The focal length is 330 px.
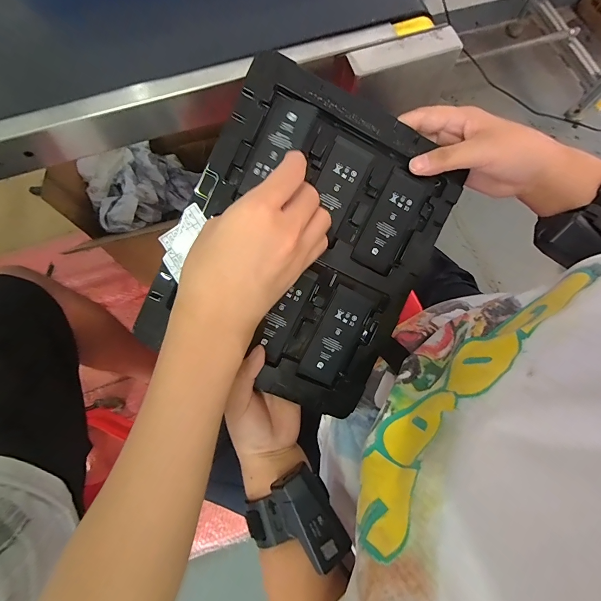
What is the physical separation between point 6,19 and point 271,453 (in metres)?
0.747

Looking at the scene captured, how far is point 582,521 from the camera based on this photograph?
0.135m

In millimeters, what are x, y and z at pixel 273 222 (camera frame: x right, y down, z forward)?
(-17, -50, 210)

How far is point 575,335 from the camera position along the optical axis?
0.189 metres

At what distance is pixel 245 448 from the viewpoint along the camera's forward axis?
302 mm

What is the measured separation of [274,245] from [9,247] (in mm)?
1479

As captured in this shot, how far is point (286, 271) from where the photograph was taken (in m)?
0.230

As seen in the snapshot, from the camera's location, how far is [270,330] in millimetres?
311

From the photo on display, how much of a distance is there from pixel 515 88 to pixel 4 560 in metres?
1.997

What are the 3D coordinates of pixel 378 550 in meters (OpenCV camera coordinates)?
(0.040, 0.129, 0.177)

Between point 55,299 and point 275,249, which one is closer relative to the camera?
point 275,249

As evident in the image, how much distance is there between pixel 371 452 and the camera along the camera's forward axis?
248 mm

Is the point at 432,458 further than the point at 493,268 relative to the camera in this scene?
No

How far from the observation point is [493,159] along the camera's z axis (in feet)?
0.888

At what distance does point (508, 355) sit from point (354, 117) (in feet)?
0.744

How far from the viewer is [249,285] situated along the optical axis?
0.217 m

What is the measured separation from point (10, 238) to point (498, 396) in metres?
1.613

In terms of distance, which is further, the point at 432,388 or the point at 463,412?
the point at 432,388

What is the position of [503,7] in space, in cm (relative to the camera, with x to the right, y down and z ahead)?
(85.0, -122.6, 133.7)

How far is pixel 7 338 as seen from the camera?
0.514 m

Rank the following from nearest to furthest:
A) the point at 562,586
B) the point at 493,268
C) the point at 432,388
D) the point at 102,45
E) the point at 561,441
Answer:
1. the point at 562,586
2. the point at 561,441
3. the point at 432,388
4. the point at 102,45
5. the point at 493,268

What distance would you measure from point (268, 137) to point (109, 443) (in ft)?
3.324

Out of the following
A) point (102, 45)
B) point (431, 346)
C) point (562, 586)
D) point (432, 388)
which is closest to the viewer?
point (562, 586)
